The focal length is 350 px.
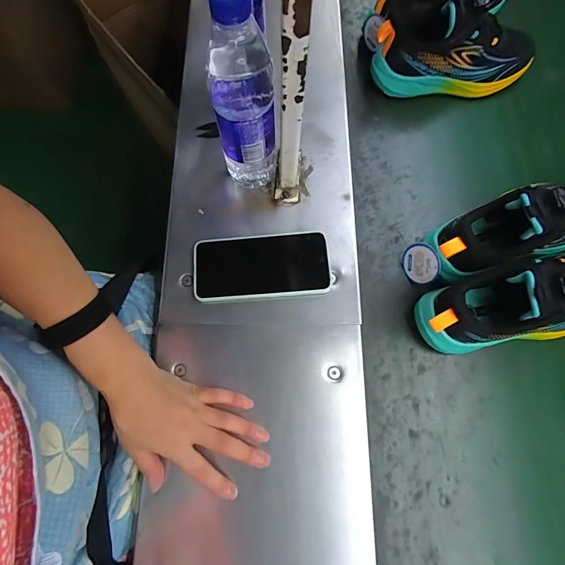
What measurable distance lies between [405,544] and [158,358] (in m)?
0.322

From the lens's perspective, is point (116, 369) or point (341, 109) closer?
point (116, 369)

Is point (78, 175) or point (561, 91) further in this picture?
point (78, 175)

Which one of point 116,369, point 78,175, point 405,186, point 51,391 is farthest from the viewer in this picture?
point 78,175

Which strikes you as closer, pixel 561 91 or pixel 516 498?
pixel 516 498

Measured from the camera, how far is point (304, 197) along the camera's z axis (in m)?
0.448

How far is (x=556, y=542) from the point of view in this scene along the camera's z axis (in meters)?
0.366

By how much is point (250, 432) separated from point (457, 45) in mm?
523

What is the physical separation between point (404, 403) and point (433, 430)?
3.9 centimetres

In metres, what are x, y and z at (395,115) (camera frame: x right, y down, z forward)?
(0.164, -0.246, 0.513)

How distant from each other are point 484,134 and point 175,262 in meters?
0.457

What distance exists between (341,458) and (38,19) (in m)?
1.327

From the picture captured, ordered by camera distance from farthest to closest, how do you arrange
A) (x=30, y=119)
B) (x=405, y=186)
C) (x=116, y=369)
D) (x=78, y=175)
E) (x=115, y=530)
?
(x=78, y=175), (x=30, y=119), (x=405, y=186), (x=115, y=530), (x=116, y=369)

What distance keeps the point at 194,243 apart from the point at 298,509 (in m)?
0.311

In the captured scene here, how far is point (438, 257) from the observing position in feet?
1.328

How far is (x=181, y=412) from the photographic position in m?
0.349

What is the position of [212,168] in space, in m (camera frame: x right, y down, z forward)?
(-0.096, -0.154, 0.461)

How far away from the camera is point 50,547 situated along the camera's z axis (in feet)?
0.748

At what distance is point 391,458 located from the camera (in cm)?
39.3

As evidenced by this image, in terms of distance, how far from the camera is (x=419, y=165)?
0.486 metres

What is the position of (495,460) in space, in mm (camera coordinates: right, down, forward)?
(221, 184, 388)

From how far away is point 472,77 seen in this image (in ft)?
1.590

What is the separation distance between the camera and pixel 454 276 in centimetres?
40.6
